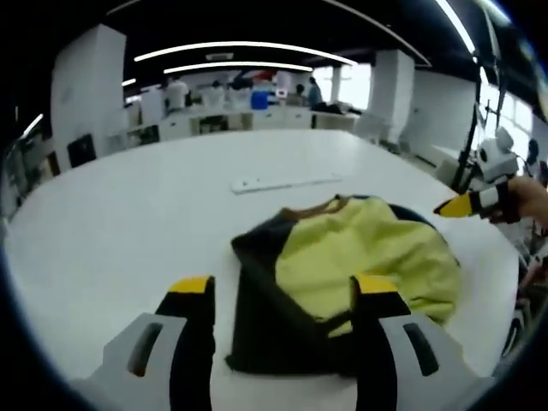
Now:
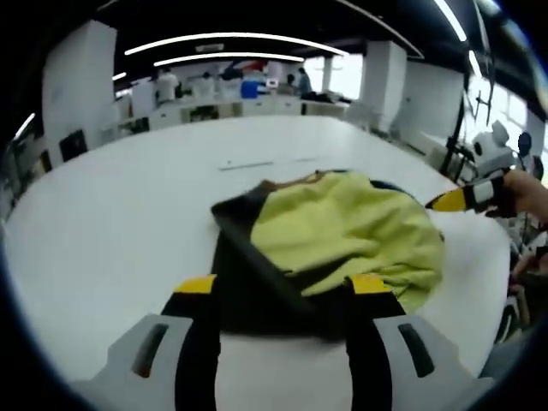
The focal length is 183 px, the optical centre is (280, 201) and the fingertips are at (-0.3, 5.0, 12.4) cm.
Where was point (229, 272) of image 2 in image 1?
[252, 312]
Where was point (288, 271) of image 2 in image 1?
[317, 317]
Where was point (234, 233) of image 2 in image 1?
[257, 271]
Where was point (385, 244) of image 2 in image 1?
[407, 278]
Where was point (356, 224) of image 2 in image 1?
[380, 259]
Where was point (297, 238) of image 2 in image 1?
[321, 275]
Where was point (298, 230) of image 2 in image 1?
[322, 266]
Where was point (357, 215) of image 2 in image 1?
[381, 248]
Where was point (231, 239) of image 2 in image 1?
[256, 280]
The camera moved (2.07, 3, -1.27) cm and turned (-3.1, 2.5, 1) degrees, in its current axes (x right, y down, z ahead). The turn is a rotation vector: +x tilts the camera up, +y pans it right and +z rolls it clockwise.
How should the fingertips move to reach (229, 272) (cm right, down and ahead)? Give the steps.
Match in image 1: (252, 312)
Lens distortion: too large to triangulate
Depth ≈ 17.0 cm
Right of the camera ≈ -5.2 cm
Down from the camera ≈ 7.3 cm
Offset = (right, down, depth) - fingertips = (-5.2, 7.3, 17.0) - (-0.3, 5.0, 12.4) = (-4.9, 2.3, 4.6) cm
Between the fingers? no
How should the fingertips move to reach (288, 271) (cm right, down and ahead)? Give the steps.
Match in image 1: (317, 317)
Lens distortion: too large to triangulate
Depth ≈ 14.8 cm
Right of the camera ≈ 0.6 cm
Down from the camera ≈ 6.0 cm
Offset = (right, down, depth) - fingertips = (0.6, 6.0, 14.8) - (-0.3, 5.0, 12.4) = (0.9, 1.0, 2.4) cm
Between the fingers? no
